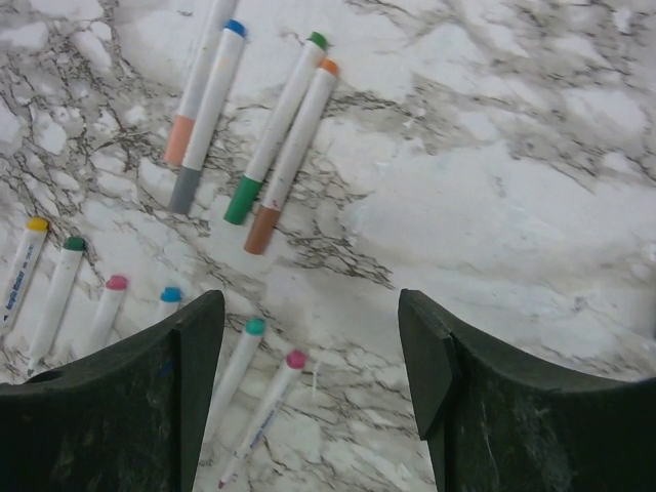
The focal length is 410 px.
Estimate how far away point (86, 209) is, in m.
0.281
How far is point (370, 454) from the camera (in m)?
0.253
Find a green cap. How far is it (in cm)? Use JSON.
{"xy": [247, 192], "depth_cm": 24.6}
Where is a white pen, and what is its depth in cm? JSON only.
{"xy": [283, 381], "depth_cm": 25.0}
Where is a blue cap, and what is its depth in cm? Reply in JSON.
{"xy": [236, 26], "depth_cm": 23.9}
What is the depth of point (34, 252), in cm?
28.6
